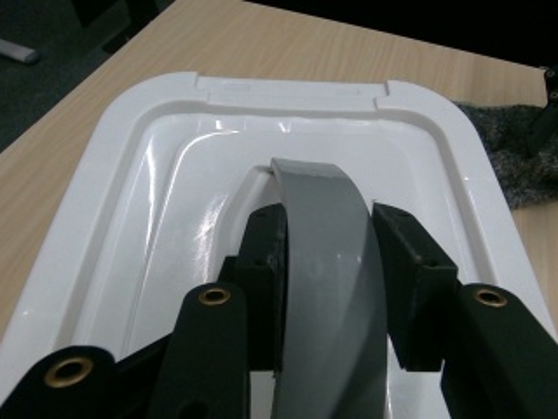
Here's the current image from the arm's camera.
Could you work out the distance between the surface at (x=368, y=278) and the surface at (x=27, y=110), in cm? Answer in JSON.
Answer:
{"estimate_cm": 166.4}
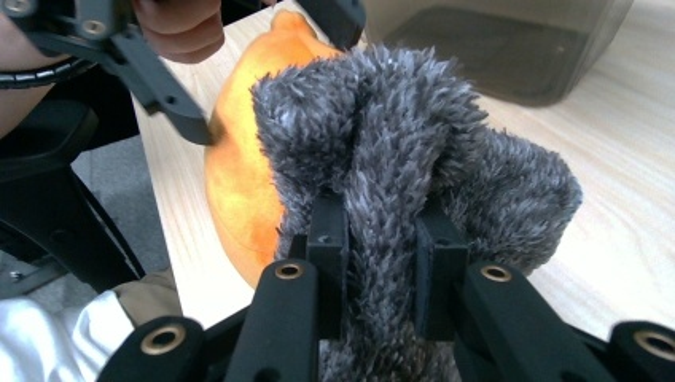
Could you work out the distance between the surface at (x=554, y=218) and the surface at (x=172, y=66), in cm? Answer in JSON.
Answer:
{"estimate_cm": 48.1}
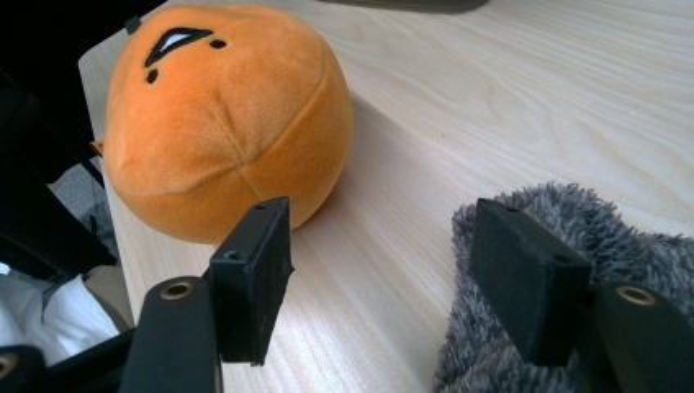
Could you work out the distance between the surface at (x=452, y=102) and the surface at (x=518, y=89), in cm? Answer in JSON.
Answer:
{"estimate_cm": 3.8}
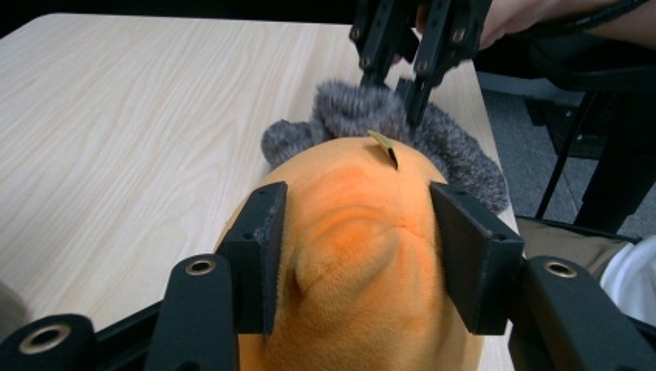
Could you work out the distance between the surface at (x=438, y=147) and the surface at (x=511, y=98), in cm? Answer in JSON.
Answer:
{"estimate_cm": 145.2}
